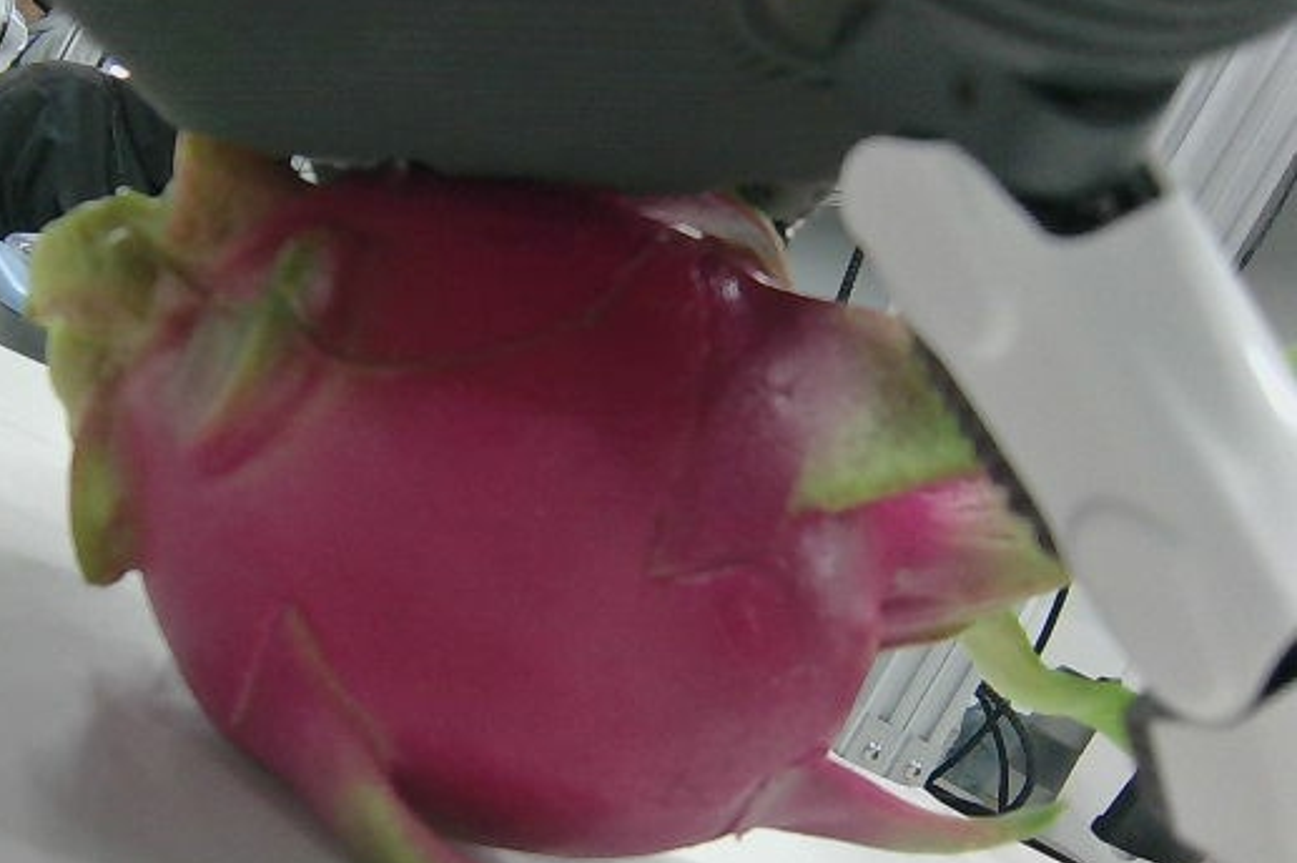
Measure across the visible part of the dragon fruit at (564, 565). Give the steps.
Physical span ~ 13.4 cm
Endpoints: (72, 511), (1009, 614)
Apparent span = sqrt((1009 - 72)**2 + (614 - 511)**2) = 943 px
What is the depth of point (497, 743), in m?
0.143
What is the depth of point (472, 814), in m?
0.151
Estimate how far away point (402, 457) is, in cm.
13.3
